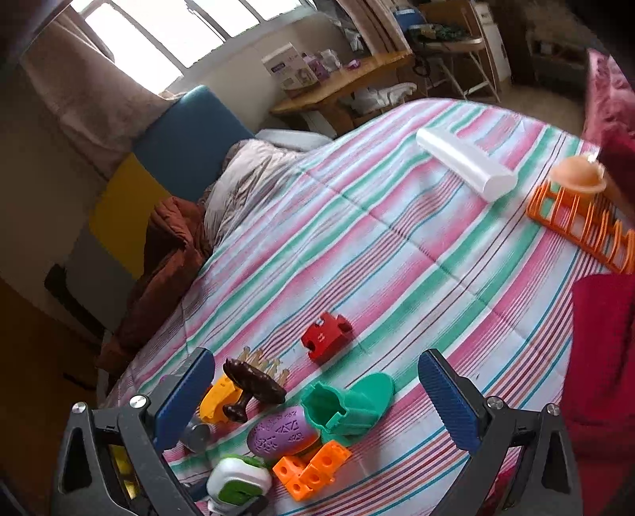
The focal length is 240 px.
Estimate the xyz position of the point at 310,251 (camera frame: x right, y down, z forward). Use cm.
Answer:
(-0.6, -3.2, 29.9)

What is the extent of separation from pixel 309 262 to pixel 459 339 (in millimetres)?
189

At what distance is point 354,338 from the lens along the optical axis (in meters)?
0.211

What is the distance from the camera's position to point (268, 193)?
17.61 inches

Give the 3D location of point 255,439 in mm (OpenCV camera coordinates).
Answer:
(-53, 140, 175)

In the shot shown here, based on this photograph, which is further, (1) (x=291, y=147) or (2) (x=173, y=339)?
(1) (x=291, y=147)

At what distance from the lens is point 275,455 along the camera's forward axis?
0.163 m

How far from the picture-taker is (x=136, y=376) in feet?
1.285

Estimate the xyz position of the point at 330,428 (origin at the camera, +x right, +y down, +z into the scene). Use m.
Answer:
(0.008, 0.087, 0.122)

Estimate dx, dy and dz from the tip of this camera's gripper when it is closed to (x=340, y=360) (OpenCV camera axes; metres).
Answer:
(0.020, 0.036, 0.078)

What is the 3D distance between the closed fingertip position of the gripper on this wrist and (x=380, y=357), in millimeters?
84

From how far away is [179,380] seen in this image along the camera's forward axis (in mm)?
80

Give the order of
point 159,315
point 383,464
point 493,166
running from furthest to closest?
1. point 159,315
2. point 493,166
3. point 383,464

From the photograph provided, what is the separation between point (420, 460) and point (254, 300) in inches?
10.23

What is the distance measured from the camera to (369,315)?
0.215 meters

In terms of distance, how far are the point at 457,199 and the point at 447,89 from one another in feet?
4.881

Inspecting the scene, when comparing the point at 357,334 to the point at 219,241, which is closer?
the point at 357,334

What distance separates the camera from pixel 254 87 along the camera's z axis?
893 mm

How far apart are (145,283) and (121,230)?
56.0 cm

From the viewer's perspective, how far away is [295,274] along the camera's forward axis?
0.293 metres

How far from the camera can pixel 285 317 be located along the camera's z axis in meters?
0.267

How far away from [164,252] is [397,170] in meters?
0.498

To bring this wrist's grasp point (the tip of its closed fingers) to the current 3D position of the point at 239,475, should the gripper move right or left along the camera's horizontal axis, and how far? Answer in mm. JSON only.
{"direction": "left", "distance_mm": 68}

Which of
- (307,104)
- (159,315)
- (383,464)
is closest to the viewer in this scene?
(383,464)

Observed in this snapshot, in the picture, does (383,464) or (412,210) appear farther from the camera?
(412,210)

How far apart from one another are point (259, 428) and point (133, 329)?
1.354 ft

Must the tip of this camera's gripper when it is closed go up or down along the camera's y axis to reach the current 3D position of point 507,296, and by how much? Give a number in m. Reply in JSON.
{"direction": "up", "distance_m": 0.022}
